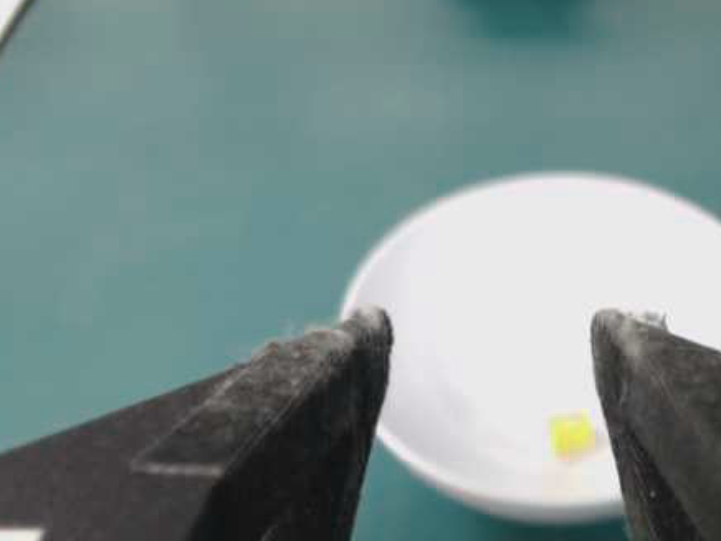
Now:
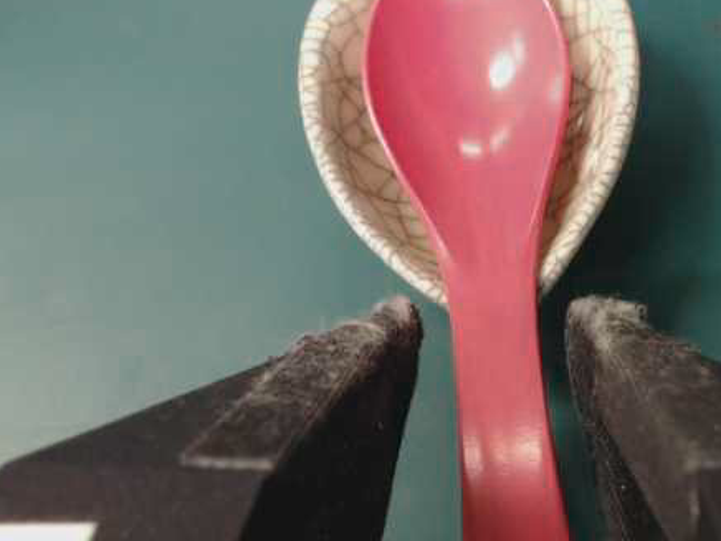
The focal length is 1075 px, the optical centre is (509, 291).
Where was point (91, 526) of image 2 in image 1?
on the gripper
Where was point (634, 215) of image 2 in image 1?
out of view
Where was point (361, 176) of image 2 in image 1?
out of view
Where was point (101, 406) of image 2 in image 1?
out of view
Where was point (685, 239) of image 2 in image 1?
out of view
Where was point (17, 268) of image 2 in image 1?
out of view
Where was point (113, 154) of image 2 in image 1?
out of view
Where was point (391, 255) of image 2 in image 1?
out of view
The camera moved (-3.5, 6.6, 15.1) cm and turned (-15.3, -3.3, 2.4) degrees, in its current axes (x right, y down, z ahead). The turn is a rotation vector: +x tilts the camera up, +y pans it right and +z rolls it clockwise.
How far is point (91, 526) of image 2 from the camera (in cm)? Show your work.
Same point in image 1: it moves with the camera, so can't triangulate
Depth ≈ 8.2 cm
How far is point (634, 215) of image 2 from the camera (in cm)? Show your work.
Same point in image 1: out of view, so can't triangulate
Depth ≈ 20.8 cm
